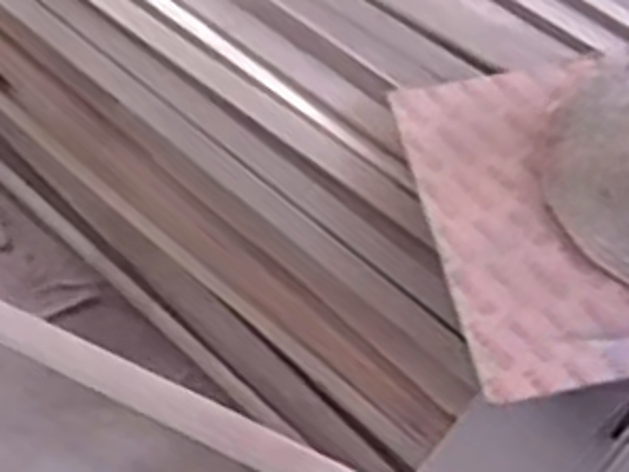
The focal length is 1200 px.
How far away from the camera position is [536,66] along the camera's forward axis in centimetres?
166.4

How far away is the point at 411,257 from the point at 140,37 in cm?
54.0

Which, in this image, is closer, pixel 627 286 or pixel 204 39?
pixel 627 286

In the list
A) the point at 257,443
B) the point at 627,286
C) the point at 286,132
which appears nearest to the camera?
the point at 257,443

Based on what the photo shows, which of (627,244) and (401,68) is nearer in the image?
(627,244)

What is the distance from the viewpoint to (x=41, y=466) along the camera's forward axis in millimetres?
1573

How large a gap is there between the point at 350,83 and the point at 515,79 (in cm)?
22.7

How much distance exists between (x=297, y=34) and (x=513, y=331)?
1.903 ft

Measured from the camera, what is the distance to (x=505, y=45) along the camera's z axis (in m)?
1.708

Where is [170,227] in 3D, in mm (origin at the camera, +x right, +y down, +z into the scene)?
(-205, -12, 1703)

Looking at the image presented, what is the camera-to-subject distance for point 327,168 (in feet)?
5.239

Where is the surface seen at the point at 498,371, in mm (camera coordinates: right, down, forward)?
(209, 154, 1354)

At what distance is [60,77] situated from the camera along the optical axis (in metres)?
1.818

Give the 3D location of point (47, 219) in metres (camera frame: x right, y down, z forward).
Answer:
(-0.425, -0.027, 1.904)

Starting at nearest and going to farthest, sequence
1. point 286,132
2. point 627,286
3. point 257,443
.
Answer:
point 257,443 < point 627,286 < point 286,132

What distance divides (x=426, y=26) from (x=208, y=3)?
319mm

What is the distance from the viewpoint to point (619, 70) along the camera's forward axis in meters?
1.631

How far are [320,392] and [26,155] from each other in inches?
25.29

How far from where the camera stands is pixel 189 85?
1.701 m

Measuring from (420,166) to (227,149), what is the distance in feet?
0.906

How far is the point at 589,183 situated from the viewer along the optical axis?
1.509 meters

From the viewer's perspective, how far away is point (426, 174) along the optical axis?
1551mm
